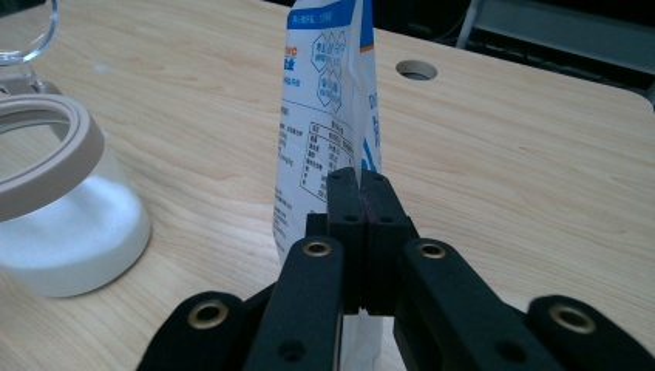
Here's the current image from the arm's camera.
Input: What's the camera's distance to the jar at (x=53, y=201)? [inches]
Output: 6.1
Input: Give the depth of the spot at (x=371, y=180) relative to the camera. [inches]
Output: 4.3
Input: Which sits in front relative to the camera, the spot at (x=76, y=218) or the spot at (x=468, y=23)?
Output: spot at (x=76, y=218)
